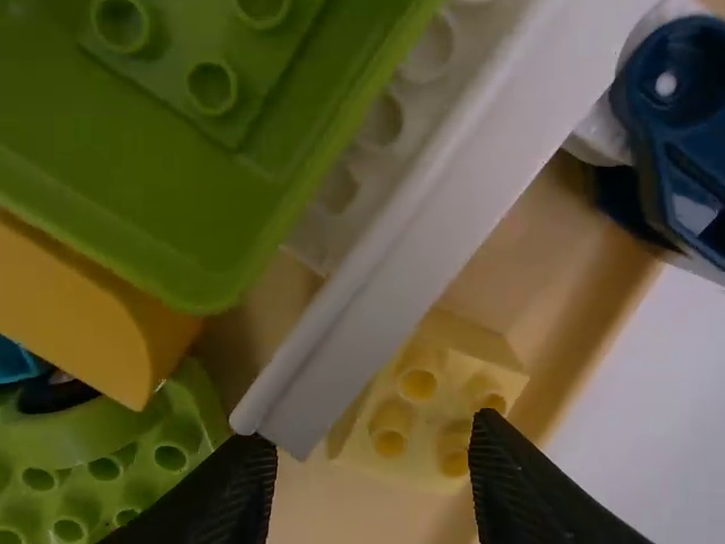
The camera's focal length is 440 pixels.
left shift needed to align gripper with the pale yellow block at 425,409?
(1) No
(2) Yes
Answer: 1
